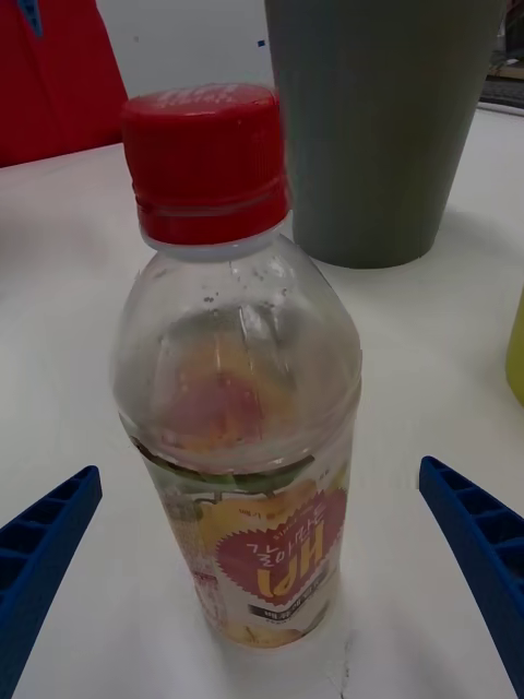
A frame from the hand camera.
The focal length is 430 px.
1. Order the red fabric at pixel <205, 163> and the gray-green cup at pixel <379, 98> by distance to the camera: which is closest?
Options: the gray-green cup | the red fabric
the red fabric
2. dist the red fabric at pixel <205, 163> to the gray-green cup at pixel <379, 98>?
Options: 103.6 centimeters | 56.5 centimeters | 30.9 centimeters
30.9 centimeters
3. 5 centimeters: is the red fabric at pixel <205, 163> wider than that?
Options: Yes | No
No
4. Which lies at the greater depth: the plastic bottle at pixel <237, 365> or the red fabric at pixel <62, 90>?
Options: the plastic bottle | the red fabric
the red fabric
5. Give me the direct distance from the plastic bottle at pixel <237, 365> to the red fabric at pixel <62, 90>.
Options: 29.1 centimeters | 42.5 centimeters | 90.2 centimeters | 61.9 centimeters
90.2 centimeters
